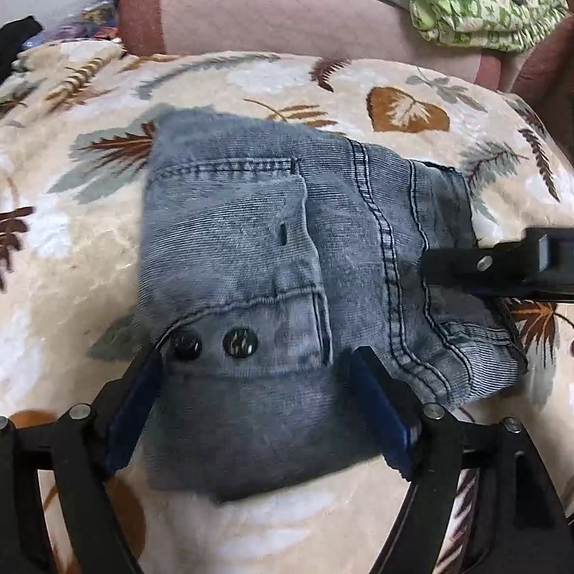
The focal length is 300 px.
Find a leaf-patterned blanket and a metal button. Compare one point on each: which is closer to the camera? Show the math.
Leaf-patterned blanket: at (15, 301), depth: about 16.1 cm
Metal button: at (240, 343), depth: about 12.4 cm
Compare the depths: 12.4 < 16.1
Closer: metal button
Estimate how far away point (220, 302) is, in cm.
12.9
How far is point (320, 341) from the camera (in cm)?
12.4
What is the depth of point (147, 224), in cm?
14.8
